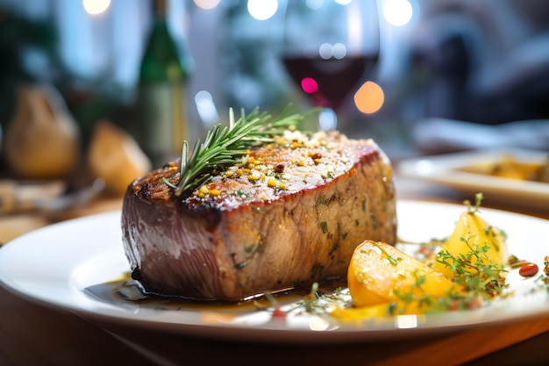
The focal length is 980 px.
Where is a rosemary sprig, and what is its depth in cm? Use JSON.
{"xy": [228, 146], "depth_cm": 50.1}
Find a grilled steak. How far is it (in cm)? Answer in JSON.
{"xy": [261, 220], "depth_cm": 45.3}
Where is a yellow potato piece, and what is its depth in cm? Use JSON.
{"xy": [392, 277], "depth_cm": 42.7}
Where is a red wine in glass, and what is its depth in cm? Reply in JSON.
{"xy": [328, 76], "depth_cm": 70.2}
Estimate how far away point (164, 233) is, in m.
0.455
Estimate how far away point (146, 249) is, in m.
0.466
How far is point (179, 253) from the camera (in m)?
0.453
